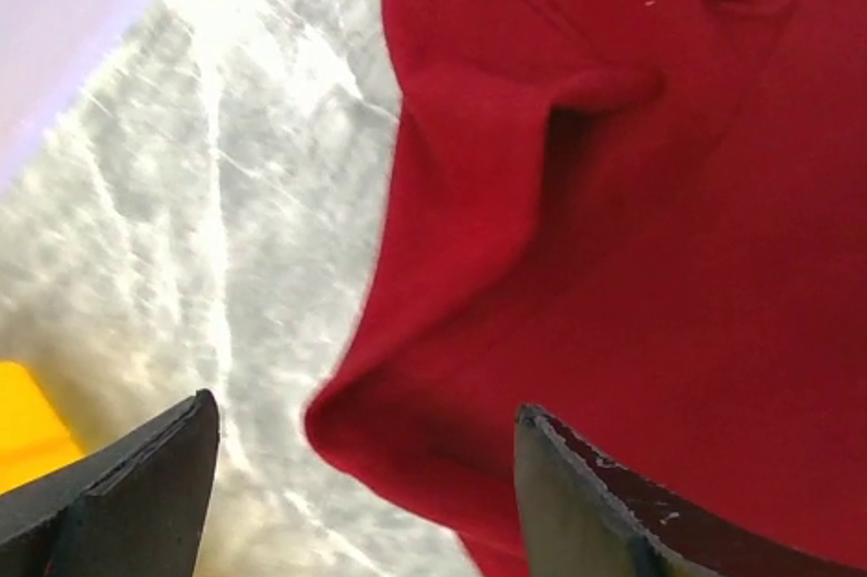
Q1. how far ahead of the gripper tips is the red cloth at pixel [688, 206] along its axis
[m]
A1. ~0.074m

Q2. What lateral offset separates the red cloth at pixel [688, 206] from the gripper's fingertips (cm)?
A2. right by 8.7cm

